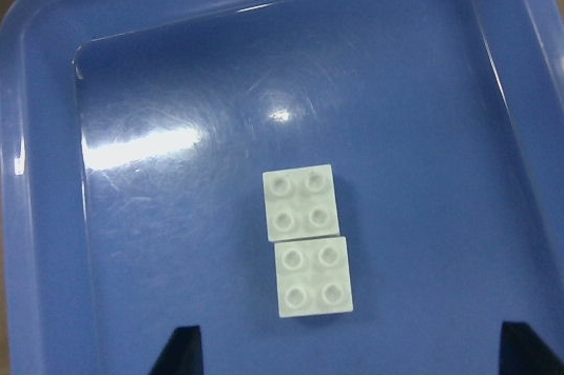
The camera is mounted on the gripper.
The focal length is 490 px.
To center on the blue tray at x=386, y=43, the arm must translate right.
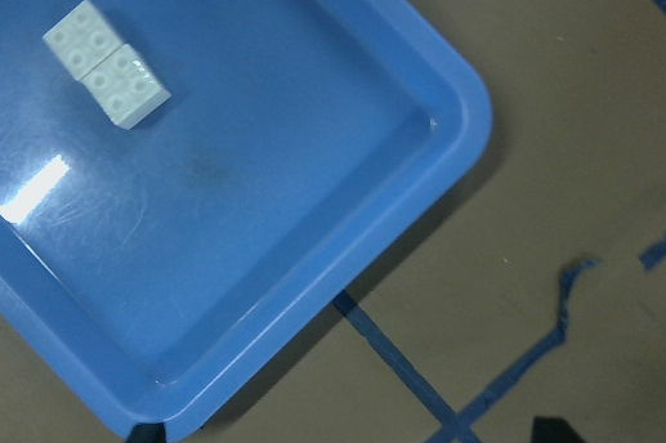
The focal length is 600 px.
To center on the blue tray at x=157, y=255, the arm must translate left.
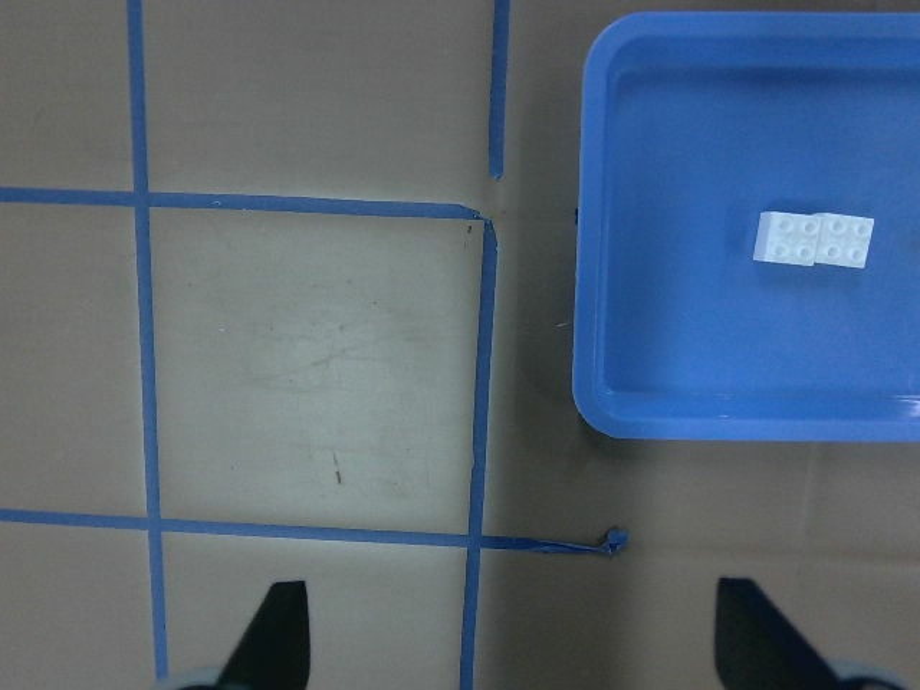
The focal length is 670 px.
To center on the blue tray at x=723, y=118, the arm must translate right.
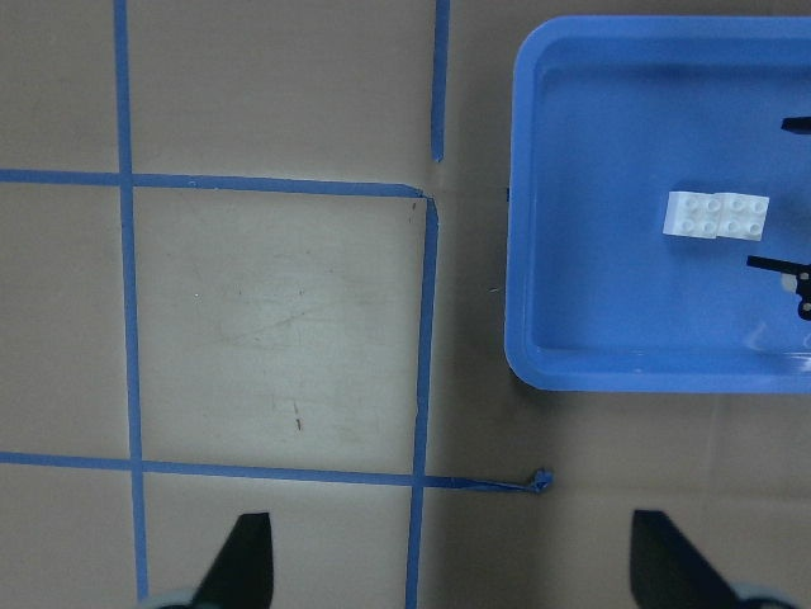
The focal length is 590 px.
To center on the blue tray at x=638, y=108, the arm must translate right.
